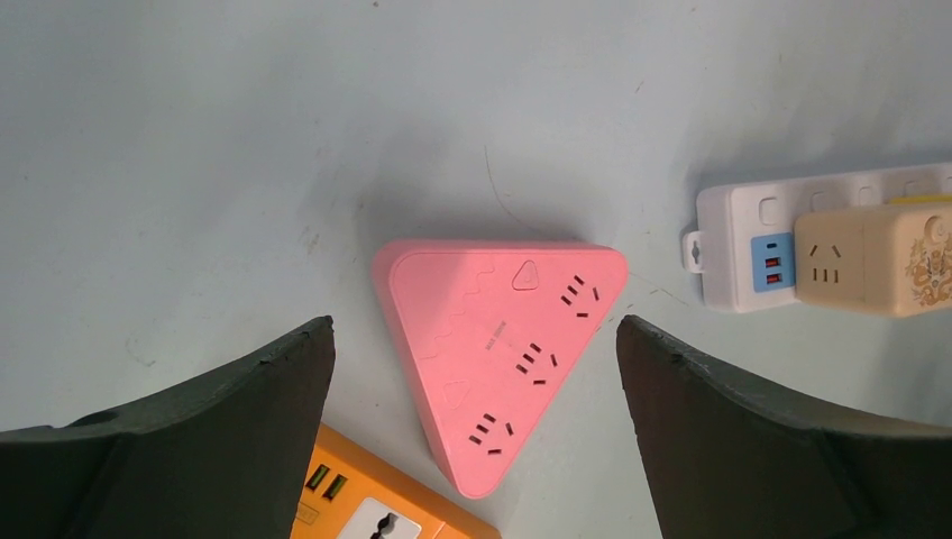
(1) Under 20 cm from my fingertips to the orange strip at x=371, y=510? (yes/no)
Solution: Yes.
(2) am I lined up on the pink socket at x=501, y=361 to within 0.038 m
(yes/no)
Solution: No.
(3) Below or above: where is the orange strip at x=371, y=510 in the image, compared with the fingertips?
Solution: In the image, the orange strip at x=371, y=510 is below the fingertips.
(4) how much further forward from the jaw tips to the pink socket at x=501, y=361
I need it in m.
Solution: Moving straight along its axis, the tool tip reaches the level of the pink socket at x=501, y=361 after 0.037 m.
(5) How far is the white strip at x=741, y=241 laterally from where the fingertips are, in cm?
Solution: The side-to-side move that centers the gripper on the white strip at x=741, y=241 is 15.8 cm to the right.
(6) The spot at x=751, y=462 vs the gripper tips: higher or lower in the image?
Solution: The spot at x=751, y=462 is lower in the image.
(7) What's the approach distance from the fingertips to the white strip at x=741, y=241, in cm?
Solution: Looking down the gripper's axis, the fingertips are behind the white strip at x=741, y=241 by 11.5 cm.
